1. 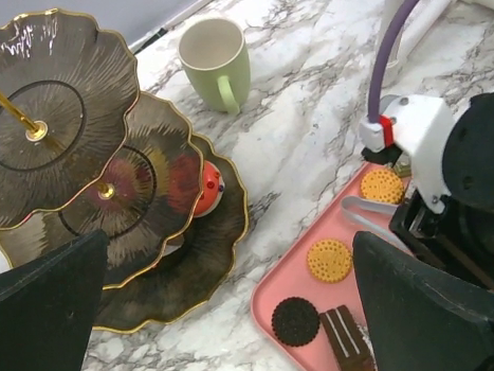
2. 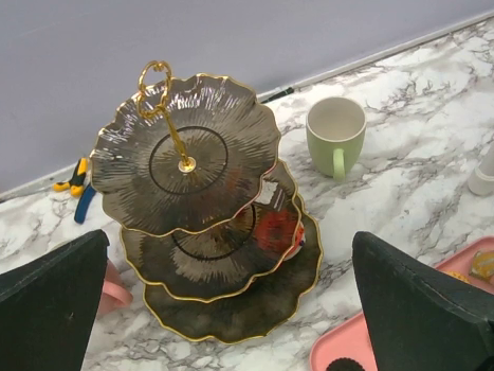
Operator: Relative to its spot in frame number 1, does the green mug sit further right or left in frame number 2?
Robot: right
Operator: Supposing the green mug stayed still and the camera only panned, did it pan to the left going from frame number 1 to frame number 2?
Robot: yes
